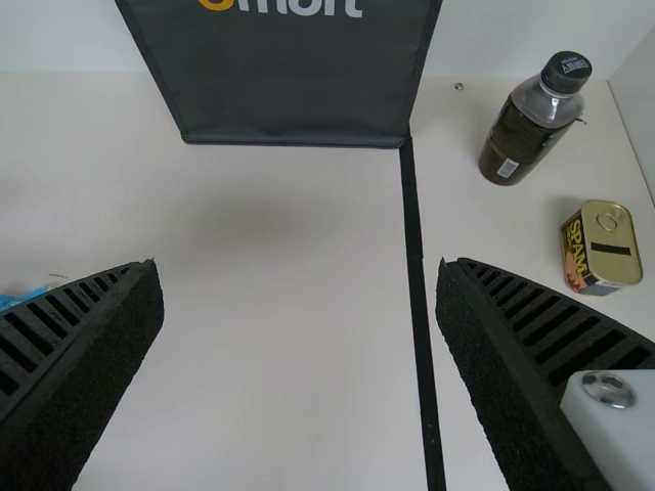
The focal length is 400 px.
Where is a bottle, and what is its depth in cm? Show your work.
Location: (544, 106)
Endpoints: (484, 174), (586, 58)
Size in pixels = √((586 − 484)² + (174 − 58)²) = 154 px
Actual size ≈ 16.3 cm
Distance = focal length × actual size ÷ size in pixels = 400 × 16.3 ÷ 154 = 42.3 cm
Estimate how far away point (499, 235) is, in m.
0.487
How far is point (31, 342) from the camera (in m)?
0.079
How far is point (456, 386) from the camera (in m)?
0.412
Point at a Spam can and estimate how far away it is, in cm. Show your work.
Location: (599, 239)
Endpoints: (589, 200), (607, 293)
Size in pixels = √((607 − 589)² + (293 − 200)²) = 95 px
Actual size ≈ 10.6 cm
Distance = focal length × actual size ÷ size in pixels = 400 × 10.6 ÷ 95 = 44.6 cm
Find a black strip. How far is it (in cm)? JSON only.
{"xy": [433, 452], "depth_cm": 38.6}
